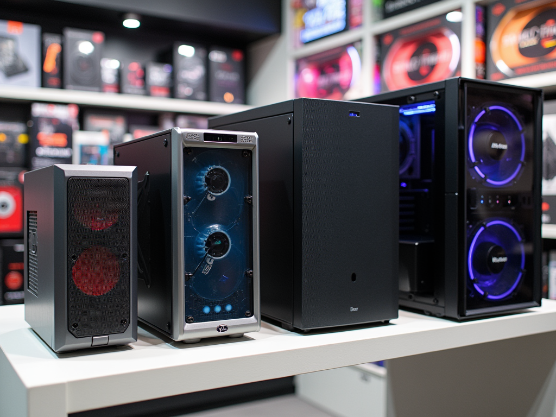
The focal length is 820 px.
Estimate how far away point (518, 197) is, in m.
1.57
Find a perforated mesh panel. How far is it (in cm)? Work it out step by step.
Pixel: (98, 256)
Opposite edges: (97, 334), (98, 178)
Apparent span = sqrt((98 - 97)**2 + (334 - 178)**2) = 156 px
Actual span ~ 24.0 cm
Distance = focal length * actual span / apparent span = 820 * 24.0 / 156 = 126.2 cm
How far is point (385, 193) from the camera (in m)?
1.44
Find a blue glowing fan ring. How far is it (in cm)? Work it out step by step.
Pixel: (473, 153)
Opposite edges: (491, 106), (499, 186)
Apparent span = sqrt((499 - 491)**2 + (186 - 106)**2) = 80 px
Actual span ~ 15.1 cm
Distance = focal length * actual span / apparent span = 820 * 15.1 / 80 = 154.8 cm
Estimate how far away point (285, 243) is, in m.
1.39
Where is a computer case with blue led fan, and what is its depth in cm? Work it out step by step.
Pixel: (468, 197)
Opposite edges: (465, 79), (472, 317)
Apparent span = sqrt((472 - 465)**2 + (317 - 79)**2) = 238 px
Actual span ~ 44.5 cm
Distance = focal length * actual span / apparent span = 820 * 44.5 / 238 = 153.3 cm
